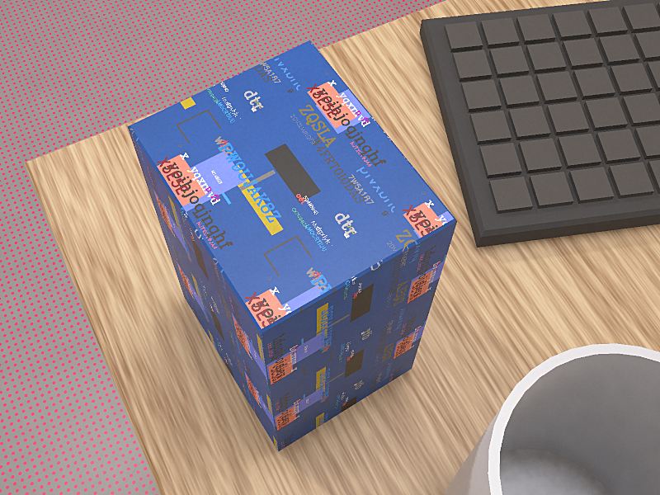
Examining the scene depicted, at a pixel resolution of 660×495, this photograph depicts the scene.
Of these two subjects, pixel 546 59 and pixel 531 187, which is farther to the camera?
pixel 546 59

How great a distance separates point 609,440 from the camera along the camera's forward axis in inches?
11.57

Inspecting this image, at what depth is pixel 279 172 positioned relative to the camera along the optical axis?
24.3cm

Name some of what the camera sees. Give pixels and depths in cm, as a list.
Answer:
- box (295, 236): 23.3 cm

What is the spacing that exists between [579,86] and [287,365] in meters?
0.231

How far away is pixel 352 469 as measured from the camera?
1.077ft

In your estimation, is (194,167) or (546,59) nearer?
(194,167)

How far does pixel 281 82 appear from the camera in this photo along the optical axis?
0.849ft

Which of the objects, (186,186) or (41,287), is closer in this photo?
(186,186)

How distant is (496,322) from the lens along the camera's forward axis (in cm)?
35.9

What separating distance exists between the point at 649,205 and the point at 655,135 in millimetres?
37

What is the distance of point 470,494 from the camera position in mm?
242

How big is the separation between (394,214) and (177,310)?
0.154 m

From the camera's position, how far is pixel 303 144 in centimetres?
24.8

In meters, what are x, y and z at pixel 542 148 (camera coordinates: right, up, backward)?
(0.099, 0.046, -0.383)

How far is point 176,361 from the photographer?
1.143 ft

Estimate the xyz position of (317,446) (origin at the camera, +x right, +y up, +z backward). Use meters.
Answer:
(-0.005, -0.081, -0.332)

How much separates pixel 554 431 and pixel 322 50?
230mm
